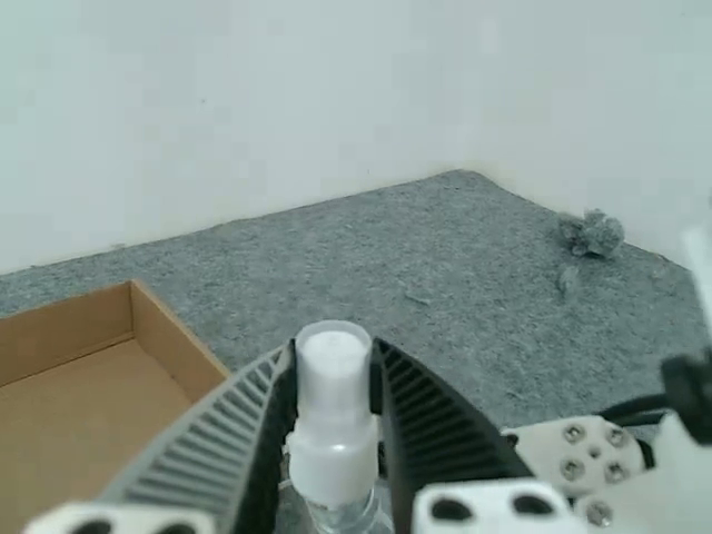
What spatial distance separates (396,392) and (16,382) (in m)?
0.343

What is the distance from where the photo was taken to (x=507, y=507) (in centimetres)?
7.2

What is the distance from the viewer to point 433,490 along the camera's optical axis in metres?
0.075

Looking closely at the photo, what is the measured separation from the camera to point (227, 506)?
7.7cm

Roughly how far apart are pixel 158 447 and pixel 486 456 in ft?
0.187

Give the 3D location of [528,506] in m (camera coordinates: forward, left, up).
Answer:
(0.074, -0.026, -0.035)

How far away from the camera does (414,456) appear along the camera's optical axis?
0.089 metres

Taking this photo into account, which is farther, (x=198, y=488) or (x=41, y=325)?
(x=41, y=325)

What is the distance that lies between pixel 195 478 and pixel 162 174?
49.8 cm

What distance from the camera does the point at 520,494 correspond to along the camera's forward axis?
7.5 centimetres

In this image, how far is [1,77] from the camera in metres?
0.401

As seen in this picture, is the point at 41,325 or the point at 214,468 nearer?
the point at 214,468

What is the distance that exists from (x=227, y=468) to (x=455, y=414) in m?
0.044

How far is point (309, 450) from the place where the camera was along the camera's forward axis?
0.134 m

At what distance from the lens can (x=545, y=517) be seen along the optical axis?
0.071 meters

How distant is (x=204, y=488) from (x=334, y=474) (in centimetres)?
6.1

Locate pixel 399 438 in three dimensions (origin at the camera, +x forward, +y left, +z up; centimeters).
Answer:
(9.3, -0.9, -3.1)

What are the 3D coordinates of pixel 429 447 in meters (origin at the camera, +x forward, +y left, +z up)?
(0.090, -0.014, -0.032)

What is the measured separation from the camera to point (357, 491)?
14.0cm
